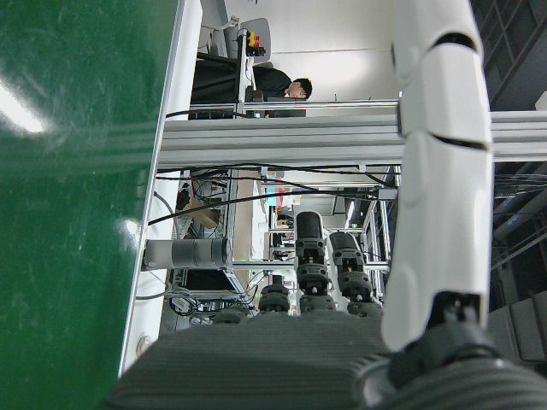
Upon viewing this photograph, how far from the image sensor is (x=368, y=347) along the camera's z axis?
0.344ft

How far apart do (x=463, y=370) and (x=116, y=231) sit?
0.815 feet

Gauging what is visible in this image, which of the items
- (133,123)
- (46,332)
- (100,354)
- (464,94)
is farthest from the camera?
(133,123)

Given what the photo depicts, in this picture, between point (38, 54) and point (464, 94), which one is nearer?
point (464, 94)

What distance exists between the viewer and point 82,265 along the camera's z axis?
0.231 meters

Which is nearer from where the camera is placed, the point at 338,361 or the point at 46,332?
the point at 338,361

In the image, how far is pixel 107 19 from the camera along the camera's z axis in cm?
25.2

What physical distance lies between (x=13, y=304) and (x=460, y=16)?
7.81 inches

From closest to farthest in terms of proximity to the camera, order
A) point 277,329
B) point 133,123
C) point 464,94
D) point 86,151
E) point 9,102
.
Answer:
point 464,94 → point 277,329 → point 9,102 → point 86,151 → point 133,123

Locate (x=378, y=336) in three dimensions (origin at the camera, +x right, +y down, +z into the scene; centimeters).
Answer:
(2.8, 3.5, 10.8)

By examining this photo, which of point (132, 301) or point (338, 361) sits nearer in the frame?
point (338, 361)

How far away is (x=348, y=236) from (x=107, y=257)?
0.161 meters

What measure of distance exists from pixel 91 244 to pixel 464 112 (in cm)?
22.1

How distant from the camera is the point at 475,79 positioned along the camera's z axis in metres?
0.092

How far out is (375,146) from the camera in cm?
49.6

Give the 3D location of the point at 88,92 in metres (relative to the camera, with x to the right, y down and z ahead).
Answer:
(-0.109, -0.068, 0.232)

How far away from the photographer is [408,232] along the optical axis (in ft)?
0.301

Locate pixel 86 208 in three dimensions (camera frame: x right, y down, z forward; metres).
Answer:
(-0.111, 0.001, 0.233)

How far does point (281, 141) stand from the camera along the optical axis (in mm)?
509

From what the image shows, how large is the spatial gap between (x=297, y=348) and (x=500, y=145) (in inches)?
19.13

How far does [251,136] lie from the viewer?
0.515m

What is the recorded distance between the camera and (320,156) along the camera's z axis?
19.88 inches

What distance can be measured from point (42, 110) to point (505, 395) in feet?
0.690
